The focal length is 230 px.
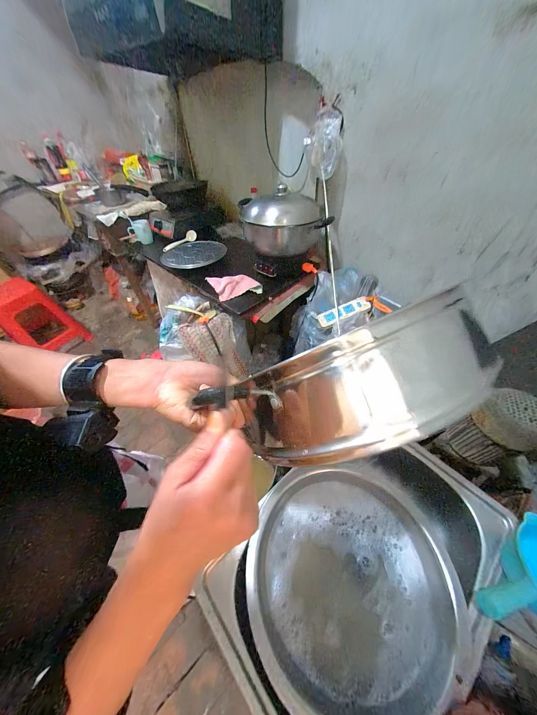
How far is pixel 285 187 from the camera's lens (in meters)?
0.812

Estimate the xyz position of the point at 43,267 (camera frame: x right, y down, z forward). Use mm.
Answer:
(-1840, -738, 1880)

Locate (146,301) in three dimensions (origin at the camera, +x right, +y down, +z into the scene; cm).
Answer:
(-96.9, -44.5, 182.8)

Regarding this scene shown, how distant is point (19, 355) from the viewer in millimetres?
238

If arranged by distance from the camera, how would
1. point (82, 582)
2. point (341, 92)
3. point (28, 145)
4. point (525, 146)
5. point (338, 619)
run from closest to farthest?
point (82, 582) < point (338, 619) < point (525, 146) < point (341, 92) < point (28, 145)

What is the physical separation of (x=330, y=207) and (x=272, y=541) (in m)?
1.170

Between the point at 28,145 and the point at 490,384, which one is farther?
the point at 28,145

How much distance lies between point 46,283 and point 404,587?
284.2 cm

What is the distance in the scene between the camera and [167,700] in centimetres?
70.9

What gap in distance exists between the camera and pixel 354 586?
0.433 meters

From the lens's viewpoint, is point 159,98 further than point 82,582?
Yes

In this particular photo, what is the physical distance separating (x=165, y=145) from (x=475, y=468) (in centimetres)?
219.2

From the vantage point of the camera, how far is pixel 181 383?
24.4cm

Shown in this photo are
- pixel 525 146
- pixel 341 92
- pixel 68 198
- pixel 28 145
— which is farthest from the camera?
pixel 28 145

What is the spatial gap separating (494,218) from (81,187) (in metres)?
2.222

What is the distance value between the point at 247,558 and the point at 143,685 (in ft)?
2.584

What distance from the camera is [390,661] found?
1.205 feet

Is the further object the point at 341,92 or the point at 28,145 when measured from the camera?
the point at 28,145

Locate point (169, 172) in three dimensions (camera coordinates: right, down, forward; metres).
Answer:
(-0.615, -1.156, 1.430)

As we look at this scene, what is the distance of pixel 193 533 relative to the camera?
0.484 feet

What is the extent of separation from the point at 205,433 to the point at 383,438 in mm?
141

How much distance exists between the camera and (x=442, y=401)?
18.0cm

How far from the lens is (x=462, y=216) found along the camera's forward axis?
72.7 centimetres
